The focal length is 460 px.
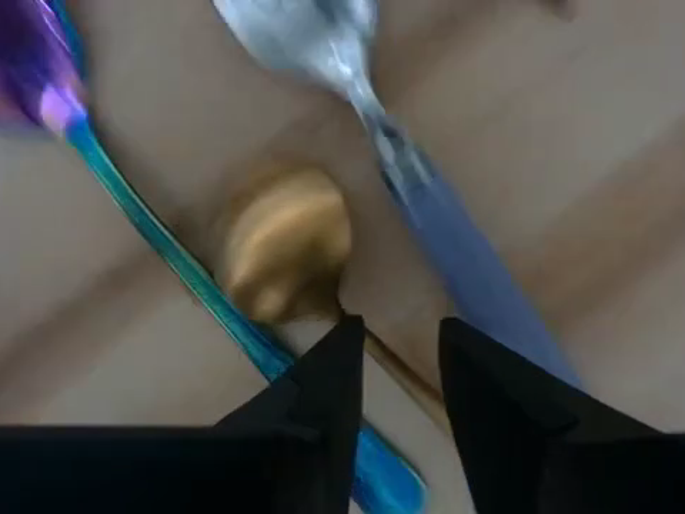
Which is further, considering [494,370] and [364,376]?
[364,376]

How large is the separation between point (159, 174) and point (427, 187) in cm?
6.4

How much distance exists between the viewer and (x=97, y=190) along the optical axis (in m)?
0.12

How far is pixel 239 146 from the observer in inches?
4.29

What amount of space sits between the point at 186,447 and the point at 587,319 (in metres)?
0.10

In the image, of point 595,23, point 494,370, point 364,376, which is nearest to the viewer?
point 494,370

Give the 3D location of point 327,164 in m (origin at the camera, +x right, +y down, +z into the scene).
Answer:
(-0.003, -0.021, 0.107)

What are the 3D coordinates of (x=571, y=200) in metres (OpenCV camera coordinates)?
(0.054, -0.013, 0.106)

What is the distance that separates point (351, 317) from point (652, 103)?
83 millimetres

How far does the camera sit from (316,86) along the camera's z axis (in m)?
0.10

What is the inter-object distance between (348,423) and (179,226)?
6.7 centimetres

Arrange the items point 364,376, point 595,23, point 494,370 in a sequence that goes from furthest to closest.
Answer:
point 364,376, point 595,23, point 494,370

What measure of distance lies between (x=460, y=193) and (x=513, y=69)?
0.097 feet

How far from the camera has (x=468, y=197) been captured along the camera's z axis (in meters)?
0.11

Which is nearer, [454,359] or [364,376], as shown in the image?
[454,359]

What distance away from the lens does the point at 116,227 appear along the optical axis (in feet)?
0.39

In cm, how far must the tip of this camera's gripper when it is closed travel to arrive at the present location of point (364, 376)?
1.9

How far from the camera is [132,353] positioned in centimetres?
12.7

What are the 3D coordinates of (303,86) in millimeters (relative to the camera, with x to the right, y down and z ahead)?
(-9, -38, 104)

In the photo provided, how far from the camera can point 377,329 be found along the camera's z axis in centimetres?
11.6

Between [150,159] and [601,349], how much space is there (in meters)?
0.12

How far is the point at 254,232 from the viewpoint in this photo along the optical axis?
10.5 cm

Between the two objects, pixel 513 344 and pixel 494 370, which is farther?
pixel 513 344

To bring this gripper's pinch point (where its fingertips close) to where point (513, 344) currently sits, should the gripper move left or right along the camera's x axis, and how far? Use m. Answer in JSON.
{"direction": "right", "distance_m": 0.026}

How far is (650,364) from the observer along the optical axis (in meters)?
0.11

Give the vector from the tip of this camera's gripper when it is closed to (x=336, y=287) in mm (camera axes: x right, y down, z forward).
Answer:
(-17, -13, 2)

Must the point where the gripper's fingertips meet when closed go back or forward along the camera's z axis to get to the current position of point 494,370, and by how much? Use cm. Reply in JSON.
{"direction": "back", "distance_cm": 3.4}
